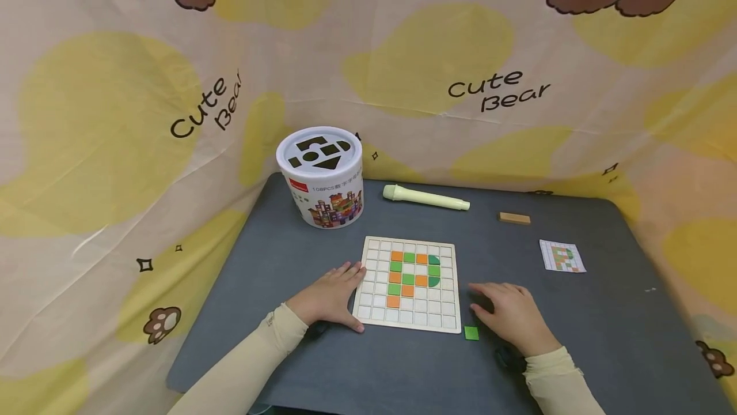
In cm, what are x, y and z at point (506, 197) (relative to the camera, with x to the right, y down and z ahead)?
(38.0, -3.1, 77.0)

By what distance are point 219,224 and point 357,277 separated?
1.117 feet

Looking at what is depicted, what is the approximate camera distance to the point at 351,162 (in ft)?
1.866

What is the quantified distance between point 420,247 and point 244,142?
1.619 feet

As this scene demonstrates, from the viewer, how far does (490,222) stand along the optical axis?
2.387 ft

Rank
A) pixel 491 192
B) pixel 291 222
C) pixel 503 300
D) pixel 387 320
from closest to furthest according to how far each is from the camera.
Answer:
pixel 503 300 → pixel 387 320 → pixel 291 222 → pixel 491 192

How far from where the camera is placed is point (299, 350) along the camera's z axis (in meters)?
0.520

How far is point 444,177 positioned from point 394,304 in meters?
0.391

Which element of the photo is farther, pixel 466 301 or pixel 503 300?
pixel 466 301

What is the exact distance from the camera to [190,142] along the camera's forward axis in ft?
1.474

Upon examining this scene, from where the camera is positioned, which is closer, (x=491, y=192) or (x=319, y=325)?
(x=319, y=325)

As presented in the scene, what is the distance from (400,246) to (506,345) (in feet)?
1.000

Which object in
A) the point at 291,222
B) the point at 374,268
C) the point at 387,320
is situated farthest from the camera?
the point at 291,222

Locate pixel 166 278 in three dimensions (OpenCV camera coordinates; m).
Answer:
(-0.384, 0.149, 0.507)

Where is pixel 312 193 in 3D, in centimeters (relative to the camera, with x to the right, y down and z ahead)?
(-12.8, -3.2, 57.5)

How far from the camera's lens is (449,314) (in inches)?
22.51

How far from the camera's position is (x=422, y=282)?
616 millimetres

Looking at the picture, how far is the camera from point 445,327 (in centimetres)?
55.5

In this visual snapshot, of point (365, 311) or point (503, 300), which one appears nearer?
point (503, 300)

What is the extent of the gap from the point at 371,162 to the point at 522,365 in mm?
567

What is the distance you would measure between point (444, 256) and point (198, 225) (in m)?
0.546

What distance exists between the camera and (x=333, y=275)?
1.941 ft

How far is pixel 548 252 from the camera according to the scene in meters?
0.671
